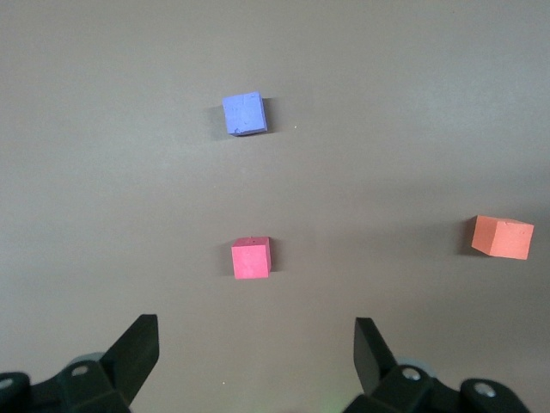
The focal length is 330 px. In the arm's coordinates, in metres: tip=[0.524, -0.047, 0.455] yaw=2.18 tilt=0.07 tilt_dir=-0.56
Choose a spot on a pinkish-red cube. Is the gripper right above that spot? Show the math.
Pinkish-red cube: pixel (251, 251)
Spot straight below the gripper: (287, 215)
Offset right in the picture: about -0.060 m
Offset up in the picture: about -0.053 m
Picture right, in the arm's axes = (cos(yaw), sin(yaw)) = (cos(2.18), sin(2.18)) = (-0.572, 0.820)
Picture up, in the arm's axes = (-sin(yaw), cos(yaw)) = (-0.820, -0.572)
Move = offset right * picture right + offset up * picture up = -0.060 * (-0.572, 0.820) + (-0.053) * (-0.820, -0.572) = (0.078, -0.019) m
Goal = tip + move = (0.524, -0.047) + (0.078, -0.019) = (0.602, -0.066) m
Length of the move = sqrt(0.078^2 + (-0.019)^2) = 0.080 m
Lined up (within 0.02 m)? 0.080 >= 0.02, so no
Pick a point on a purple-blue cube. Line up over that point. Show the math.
Purple-blue cube: pixel (245, 116)
Spot straight below the gripper: (287, 215)
Offset right in the picture: about -0.063 m
Offset up in the picture: about 0.171 m
Picture right, in the arm's axes = (cos(yaw), sin(yaw)) = (cos(2.18), sin(2.18)) = (-0.572, 0.820)
Picture up, in the arm's axes = (-sin(yaw), cos(yaw)) = (-0.820, -0.572)
Move = offset right * picture right + offset up * picture up = -0.063 * (-0.572, 0.820) + 0.171 * (-0.820, -0.572) = (-0.104, -0.149) m
Goal = tip + move = (0.524, -0.047) + (-0.104, -0.149) = (0.420, -0.196) m
Length of the move = sqrt((-0.104)^2 + (-0.149)^2) = 0.182 m
Already lined up (within 0.02 m)? 0.182 >= 0.02, so no
